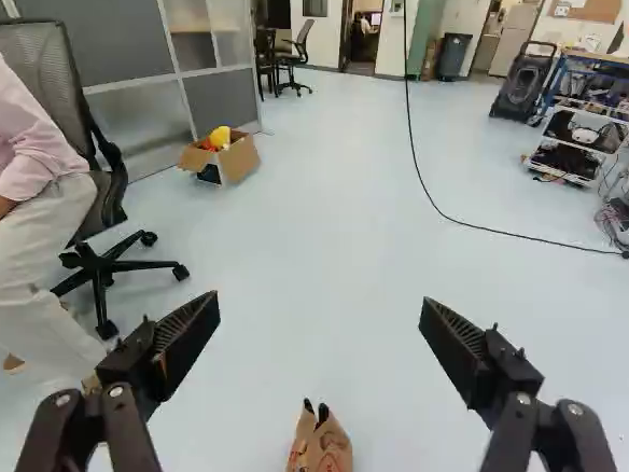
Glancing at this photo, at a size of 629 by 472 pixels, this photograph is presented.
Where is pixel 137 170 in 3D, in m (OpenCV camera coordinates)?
(-1.394, -0.514, 2.052)

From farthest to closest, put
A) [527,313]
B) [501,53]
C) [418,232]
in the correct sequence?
[501,53] → [418,232] → [527,313]

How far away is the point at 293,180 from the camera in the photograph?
2167 millimetres

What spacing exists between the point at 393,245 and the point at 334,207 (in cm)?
53.6

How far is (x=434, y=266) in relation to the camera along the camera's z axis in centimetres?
138.4

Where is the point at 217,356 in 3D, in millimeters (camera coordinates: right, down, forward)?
(-388, 477, 1016)

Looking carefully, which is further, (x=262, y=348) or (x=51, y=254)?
(x=262, y=348)

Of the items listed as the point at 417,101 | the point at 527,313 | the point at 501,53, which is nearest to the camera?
the point at 527,313

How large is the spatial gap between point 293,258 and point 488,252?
1135 mm

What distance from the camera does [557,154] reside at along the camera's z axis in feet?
7.975

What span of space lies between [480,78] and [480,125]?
14.090ft

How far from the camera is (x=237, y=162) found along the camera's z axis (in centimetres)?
207.7

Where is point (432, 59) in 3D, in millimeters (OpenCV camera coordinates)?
(2823, -4222, 6157)

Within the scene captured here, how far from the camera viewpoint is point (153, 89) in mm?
1798

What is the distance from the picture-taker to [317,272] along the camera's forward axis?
1365mm

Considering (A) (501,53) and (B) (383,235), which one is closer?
(B) (383,235)

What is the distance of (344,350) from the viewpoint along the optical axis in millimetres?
1023

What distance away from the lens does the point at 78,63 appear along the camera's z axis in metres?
1.344

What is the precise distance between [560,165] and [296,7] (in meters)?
6.631

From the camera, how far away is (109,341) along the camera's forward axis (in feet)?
3.500

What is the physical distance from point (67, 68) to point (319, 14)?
733.1cm

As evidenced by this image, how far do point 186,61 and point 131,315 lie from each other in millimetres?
1772
